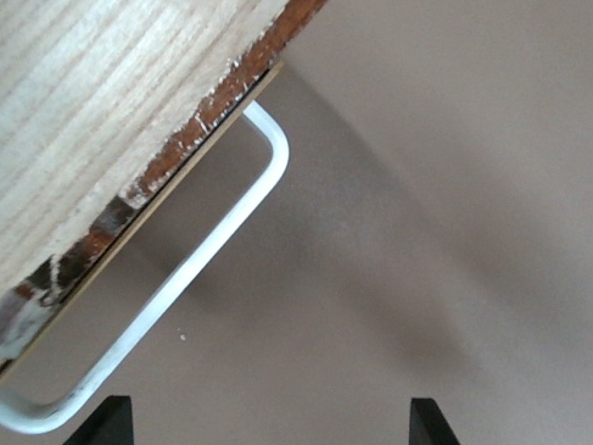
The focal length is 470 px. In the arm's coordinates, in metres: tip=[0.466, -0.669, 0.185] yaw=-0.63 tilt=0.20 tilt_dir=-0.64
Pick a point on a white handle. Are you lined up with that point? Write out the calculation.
White handle: at (11, 410)
Spot straight below the gripper: (237, 305)
Offset right in the picture: about -0.098 m
Offset up in the picture: about -0.002 m
Picture right, in the arm's axes = (cos(yaw), sin(yaw)) = (cos(-0.63), sin(-0.63)) = (0.808, -0.589)
Picture up, in the arm's axes = (-sin(yaw), cos(yaw)) = (0.589, 0.808)
Move = offset right * picture right + offset up * picture up = -0.098 * (0.808, -0.589) + (-0.002) * (0.589, 0.808) = (-0.080, 0.056) m
New position = tip + move = (0.466, -0.669) + (-0.080, 0.056) = (0.386, -0.613) m
Distance to move = sqrt((-0.080)^2 + 0.056^2) = 0.098 m
Lined up (within 0.02 m)? 0.098 >= 0.02, so no
